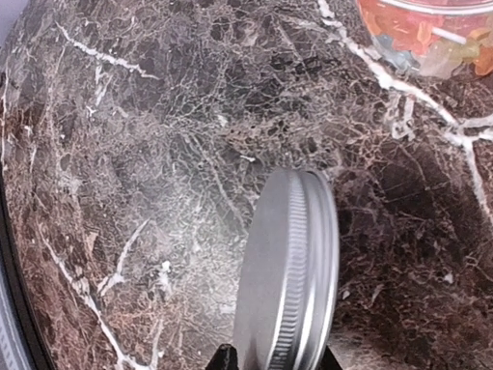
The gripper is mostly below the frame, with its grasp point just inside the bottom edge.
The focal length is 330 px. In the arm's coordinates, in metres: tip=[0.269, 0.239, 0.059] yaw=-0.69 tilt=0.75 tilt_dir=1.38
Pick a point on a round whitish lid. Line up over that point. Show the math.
Round whitish lid: at (289, 271)
Spot straight below the gripper: (271, 358)
Offset right in the picture: about 0.015 m
Offset up in the picture: about 0.029 m
Picture right, in the arm's axes = (cos(yaw), sin(yaw)) = (cos(-0.69), sin(-0.69)) = (0.771, -0.637)
Picture up, in the arm's axes = (-sin(yaw), cos(yaw)) = (0.637, 0.771)
Move = offset right * picture right + offset up * picture up = 0.015 * (0.771, -0.637) + 0.029 * (0.637, 0.771) = (0.030, 0.013) m
Goal = tip + move = (0.269, 0.239) + (0.030, 0.013) = (0.299, 0.252) m
Distance to move = sqrt(0.030^2 + 0.013^2) = 0.033 m
Already lined up (within 0.02 m)? 0.033 >= 0.02, so no
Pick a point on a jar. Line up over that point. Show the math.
Jar: at (444, 17)
Spot straight below the gripper: (271, 358)
Offset right in the picture: about 0.064 m
Offset up in the picture: about 0.107 m
Picture right, in the arm's axes = (cos(yaw), sin(yaw)) = (cos(-0.69), sin(-0.69)) = (0.771, -0.637)
Picture up, in the arm's axes = (-sin(yaw), cos(yaw)) = (0.637, 0.771)
Move = offset right * picture right + offset up * picture up = 0.064 * (0.771, -0.637) + 0.107 * (0.637, 0.771) = (0.118, 0.042) m
Goal = tip + move = (0.269, 0.239) + (0.118, 0.042) = (0.387, 0.281) m
Distance to move = sqrt(0.118^2 + 0.042^2) = 0.125 m
Already lined up (within 0.02 m)? 0.125 >= 0.02, so no
